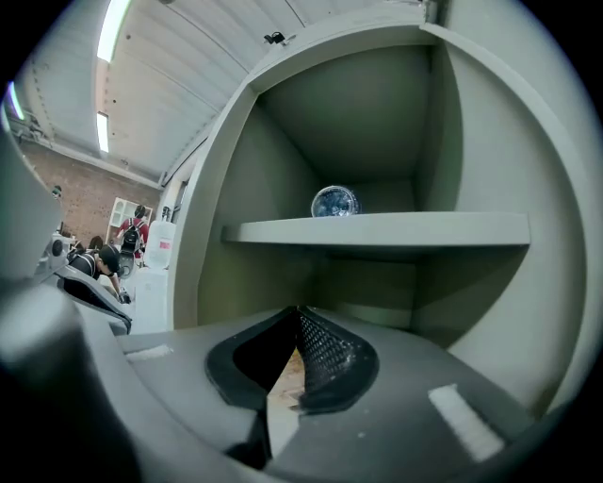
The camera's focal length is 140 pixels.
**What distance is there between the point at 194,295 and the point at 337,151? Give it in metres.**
0.368 m.

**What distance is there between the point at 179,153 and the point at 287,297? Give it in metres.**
3.556 m.

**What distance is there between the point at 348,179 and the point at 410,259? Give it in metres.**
0.299 m.

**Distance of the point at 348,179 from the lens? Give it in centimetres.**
41.9 cm.

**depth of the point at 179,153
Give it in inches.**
83.0 in.

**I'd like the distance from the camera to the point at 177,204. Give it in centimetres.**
255.9 cm.

